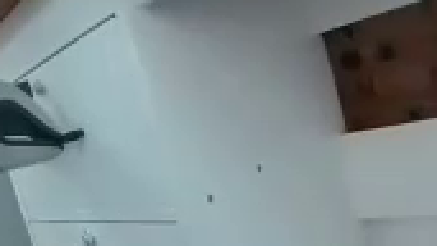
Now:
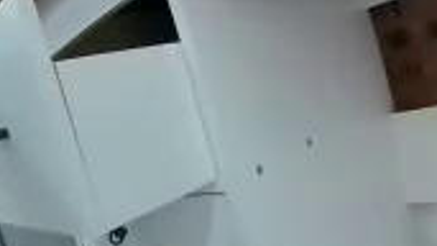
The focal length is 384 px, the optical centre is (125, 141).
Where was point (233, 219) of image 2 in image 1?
[186, 243]
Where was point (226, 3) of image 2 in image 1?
[181, 36]
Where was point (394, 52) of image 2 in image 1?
[346, 73]
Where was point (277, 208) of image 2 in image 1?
[229, 231]
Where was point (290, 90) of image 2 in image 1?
[242, 118]
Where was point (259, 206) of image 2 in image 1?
[212, 230]
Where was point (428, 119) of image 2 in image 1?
[380, 138]
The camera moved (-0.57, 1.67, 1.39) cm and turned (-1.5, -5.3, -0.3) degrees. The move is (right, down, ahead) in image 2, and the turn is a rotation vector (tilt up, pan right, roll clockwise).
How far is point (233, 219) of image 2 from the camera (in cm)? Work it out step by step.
In image 1: (186, 243)
Lens distortion: small
With the camera's turn undone = (186, 243) rotated by (1.5, 5.3, 0.3) degrees = (222, 235)
Parallax in y = 235 − 219 = 16 px
Pixels from centre = 235 − 141 = 94 px
Depth = (focal length × move down − pixels from centre × move ahead) / parallax = (384 × 1.67 − 94 × 1.39) / 16 = (641.28 − 130.66) / 16 = 510.62 / 16 = 31.9 cm
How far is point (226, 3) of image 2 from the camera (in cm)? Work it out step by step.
In image 1: (181, 36)
Lens distortion: too large to triangulate
Estimated depth ≈ 33.1 cm
